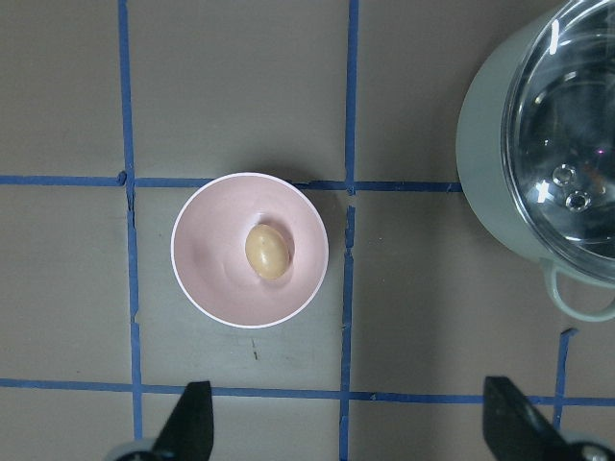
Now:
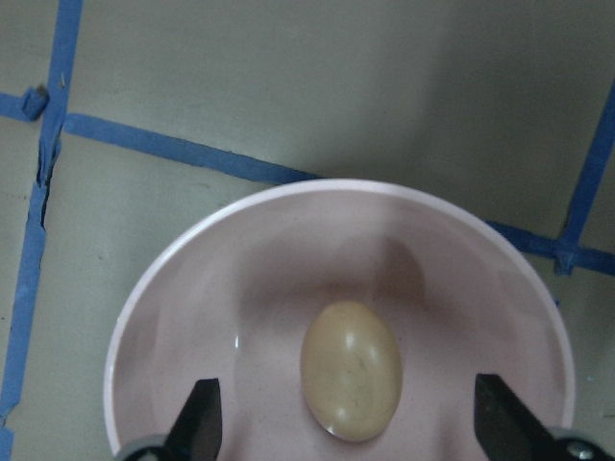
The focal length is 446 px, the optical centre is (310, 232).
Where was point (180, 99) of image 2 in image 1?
[177, 162]
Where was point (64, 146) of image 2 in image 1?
[136, 192]
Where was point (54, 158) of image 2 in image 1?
[133, 198]
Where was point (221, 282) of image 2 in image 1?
[208, 229]
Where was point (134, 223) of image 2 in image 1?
[170, 217]
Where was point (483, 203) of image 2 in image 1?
[310, 173]
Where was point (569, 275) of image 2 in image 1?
[355, 195]
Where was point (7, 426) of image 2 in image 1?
[135, 321]
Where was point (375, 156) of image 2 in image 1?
[260, 165]
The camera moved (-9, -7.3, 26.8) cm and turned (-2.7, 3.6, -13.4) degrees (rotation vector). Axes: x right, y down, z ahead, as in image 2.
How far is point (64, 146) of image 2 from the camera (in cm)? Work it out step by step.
Same point in image 1: (136, 192)
Lens distortion: small
Without the rotation = (136, 192) rotated by (2.7, -3.6, 13.4) degrees = (119, 126)
Disparity in x = 119 - 64 = 55 px
Pixels from centre = 119 - 310 = -191 px
Depth = (focal length · move right - pixels from centre · move ahead) / disparity = (446 · (-9) - (-191) · 26.8) / 55 = (-4014 - (-5118.8)) / 55 = 1104.8 / 55 = 20.1 cm
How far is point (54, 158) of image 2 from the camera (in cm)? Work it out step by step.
Same point in image 1: (133, 198)
Lens distortion: small
Without the rotation = (133, 198) rotated by (2.7, -3.6, 13.4) degrees = (114, 131)
Disparity in x = 114 - 54 = 60 px
Pixels from centre = 114 - 310 = -196 px
Depth = (focal length · move right - pixels from centre · move ahead) / disparity = (446 · (-9) - (-196) · 26.8) / 60 = (-4014 - (-5252.8)) / 60 = 1238.8 / 60 = 20.6 cm
